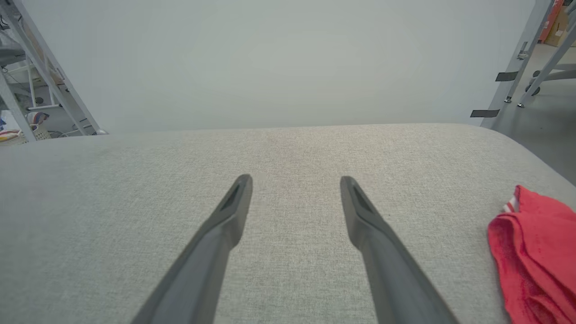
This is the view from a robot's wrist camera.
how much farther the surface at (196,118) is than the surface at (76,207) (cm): 39.3
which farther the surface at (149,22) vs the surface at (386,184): surface at (149,22)
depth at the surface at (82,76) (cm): 63.0
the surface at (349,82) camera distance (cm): 53.2
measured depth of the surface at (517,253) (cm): 16.7
